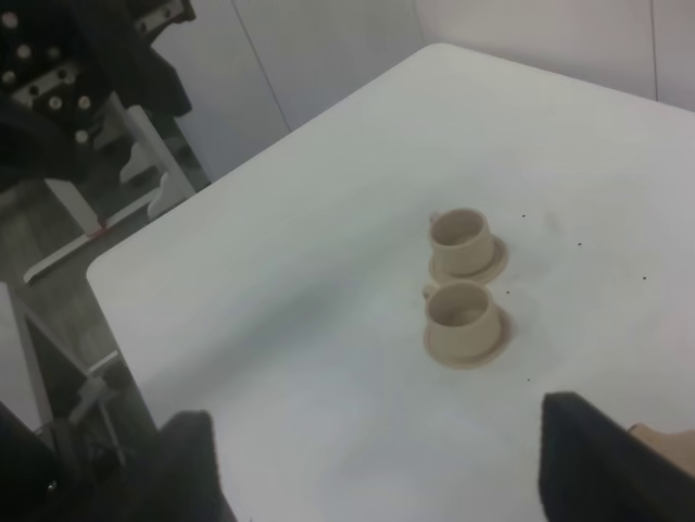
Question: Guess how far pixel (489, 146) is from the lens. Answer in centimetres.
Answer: about 75.8 cm

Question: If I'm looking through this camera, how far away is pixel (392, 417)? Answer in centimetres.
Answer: about 52.4 cm

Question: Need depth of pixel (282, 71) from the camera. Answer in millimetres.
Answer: about 1213 mm

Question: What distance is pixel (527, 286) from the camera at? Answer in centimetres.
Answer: about 57.7 cm

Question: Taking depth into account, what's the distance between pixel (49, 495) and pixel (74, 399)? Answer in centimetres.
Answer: about 97.5 cm

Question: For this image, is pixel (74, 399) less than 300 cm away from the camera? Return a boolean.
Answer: true

